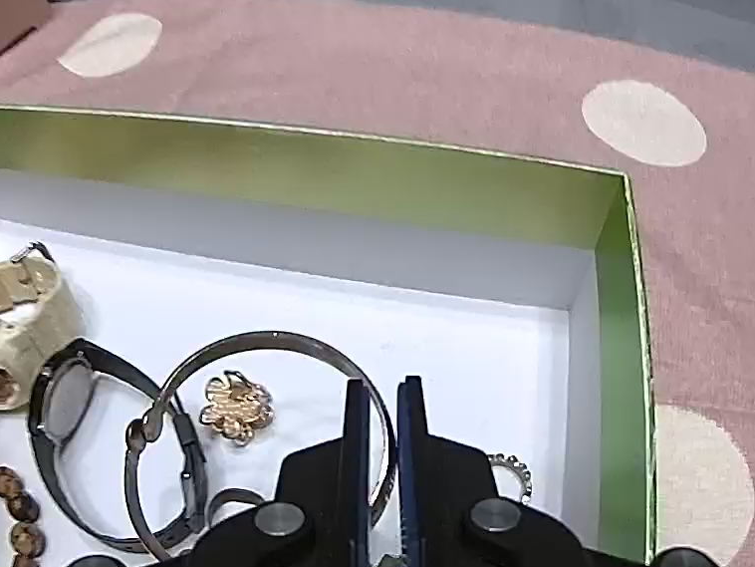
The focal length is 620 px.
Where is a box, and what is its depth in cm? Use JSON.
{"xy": [486, 274], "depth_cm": 21.8}
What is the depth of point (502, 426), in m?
0.197
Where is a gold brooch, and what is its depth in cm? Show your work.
Position in the image: (237, 410)
Endpoints: (204, 388), (266, 425)
Size in pixels = √((266 − 204)² + (425 − 388)²) = 72 px
Actual size ≈ 2.3 cm
Depth = focal length × actual size / size in pixels = 620 × 2.3 / 72 = 19.8 cm
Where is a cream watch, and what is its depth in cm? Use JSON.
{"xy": [10, 329], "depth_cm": 17.6}
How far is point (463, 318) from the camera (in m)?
0.225
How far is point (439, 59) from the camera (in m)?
0.336
